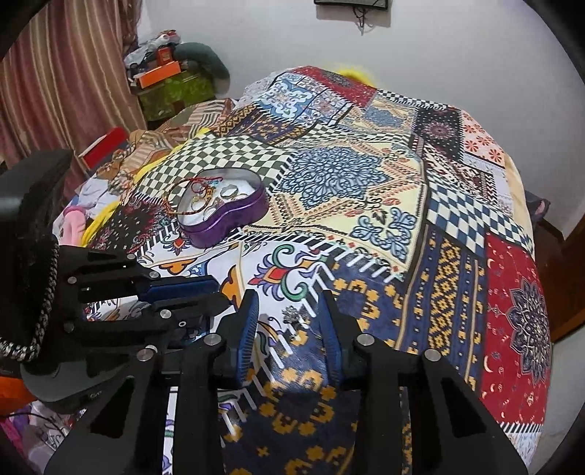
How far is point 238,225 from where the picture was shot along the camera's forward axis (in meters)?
0.238

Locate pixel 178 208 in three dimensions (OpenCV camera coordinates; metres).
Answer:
(-0.117, -0.036, 0.227)

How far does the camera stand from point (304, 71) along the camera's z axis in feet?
1.737

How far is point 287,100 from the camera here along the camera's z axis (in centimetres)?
46.7

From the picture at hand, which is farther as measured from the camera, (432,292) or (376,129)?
(376,129)

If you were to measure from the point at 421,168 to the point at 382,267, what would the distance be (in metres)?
0.172

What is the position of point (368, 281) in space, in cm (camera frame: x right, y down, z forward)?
(5.9, 2.9, 15.3)

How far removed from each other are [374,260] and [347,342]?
0.322 ft

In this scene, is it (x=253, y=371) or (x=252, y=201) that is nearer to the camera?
(x=253, y=371)

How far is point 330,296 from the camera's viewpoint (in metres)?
0.107

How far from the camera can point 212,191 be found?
0.254 meters

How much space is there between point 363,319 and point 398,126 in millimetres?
558

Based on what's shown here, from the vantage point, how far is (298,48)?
3.269 ft

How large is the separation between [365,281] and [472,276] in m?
0.119

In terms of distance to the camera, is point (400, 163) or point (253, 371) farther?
point (400, 163)

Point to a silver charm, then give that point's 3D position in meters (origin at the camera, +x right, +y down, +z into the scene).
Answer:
(291, 312), at (0.004, 0.047, 0.143)

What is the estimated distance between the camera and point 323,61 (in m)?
1.022

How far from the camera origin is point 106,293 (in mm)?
114
